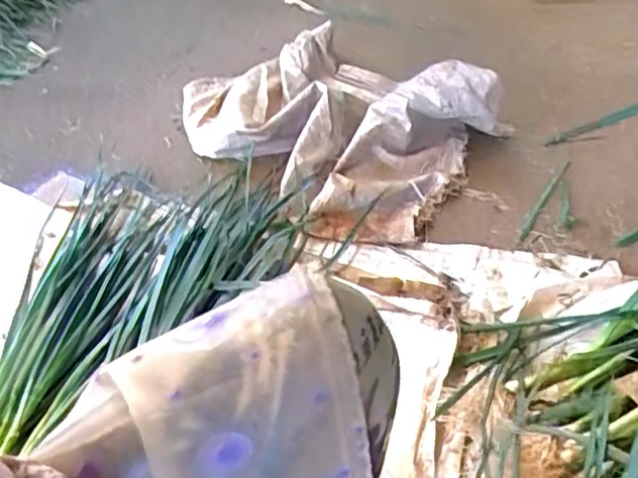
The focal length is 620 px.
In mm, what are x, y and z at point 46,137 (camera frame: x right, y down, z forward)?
(-587, -219, 1340)

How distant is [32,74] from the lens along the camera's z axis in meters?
1.517

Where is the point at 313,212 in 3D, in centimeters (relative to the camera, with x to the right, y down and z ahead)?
(-0.9, -4.5, 104.0)

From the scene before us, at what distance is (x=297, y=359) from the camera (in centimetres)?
34.9

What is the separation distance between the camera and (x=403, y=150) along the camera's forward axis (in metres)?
1.113

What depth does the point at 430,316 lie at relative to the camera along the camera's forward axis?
888 millimetres

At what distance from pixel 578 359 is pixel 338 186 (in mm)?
471

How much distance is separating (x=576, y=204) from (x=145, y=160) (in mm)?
827

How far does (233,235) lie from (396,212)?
0.916 ft

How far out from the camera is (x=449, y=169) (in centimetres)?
110.7

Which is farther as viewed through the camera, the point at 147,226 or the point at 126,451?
the point at 147,226

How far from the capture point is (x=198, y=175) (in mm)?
1180

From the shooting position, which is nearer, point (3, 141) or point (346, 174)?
point (346, 174)

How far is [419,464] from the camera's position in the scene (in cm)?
71.2

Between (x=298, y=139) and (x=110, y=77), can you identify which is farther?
(x=110, y=77)

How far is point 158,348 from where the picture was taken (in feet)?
1.195

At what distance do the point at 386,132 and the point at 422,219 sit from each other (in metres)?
0.187

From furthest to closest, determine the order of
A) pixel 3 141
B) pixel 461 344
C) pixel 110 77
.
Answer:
pixel 110 77
pixel 3 141
pixel 461 344

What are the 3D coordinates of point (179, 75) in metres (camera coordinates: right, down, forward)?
(-0.328, -0.384, 1.456)

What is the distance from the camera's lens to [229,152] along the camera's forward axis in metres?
1.196

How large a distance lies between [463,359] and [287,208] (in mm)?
403

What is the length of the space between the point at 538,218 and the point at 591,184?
0.411 feet

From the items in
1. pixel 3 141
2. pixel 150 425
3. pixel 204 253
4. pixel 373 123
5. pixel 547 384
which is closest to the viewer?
pixel 150 425
